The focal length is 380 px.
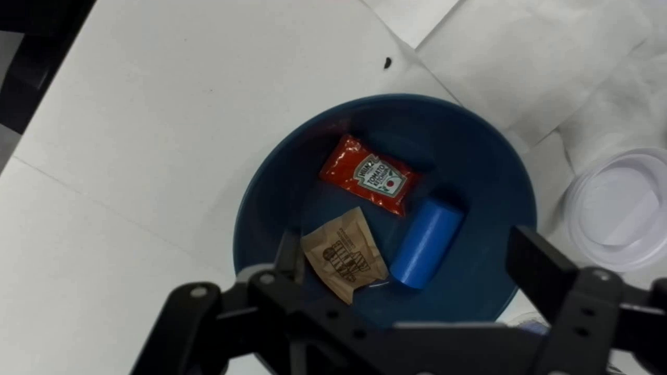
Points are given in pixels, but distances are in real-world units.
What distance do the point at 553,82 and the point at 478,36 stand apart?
0.063 metres

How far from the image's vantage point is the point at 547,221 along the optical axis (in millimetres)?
296

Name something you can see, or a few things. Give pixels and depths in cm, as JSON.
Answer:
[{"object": "round dark-blue bowl", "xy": [501, 193], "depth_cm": 23.6}]

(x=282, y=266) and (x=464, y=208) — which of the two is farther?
(x=464, y=208)

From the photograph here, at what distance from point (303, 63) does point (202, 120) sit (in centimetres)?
7.5

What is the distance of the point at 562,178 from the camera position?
285 millimetres

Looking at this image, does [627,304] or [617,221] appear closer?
[627,304]

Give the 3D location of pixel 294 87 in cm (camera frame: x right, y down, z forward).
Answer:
(-2.7, -6.6, 24.7)

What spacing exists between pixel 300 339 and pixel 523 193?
6.84 inches

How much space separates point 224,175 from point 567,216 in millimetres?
250

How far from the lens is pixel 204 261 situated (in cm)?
28.0

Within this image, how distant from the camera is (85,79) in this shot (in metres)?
0.234

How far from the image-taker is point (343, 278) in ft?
0.913

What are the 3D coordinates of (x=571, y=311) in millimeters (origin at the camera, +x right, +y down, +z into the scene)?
(57, 30, 93)

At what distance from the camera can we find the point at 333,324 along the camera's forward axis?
0.288 ft

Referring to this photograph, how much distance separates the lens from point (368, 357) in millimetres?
76

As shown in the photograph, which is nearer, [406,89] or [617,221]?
[406,89]

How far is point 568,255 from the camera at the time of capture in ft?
1.008
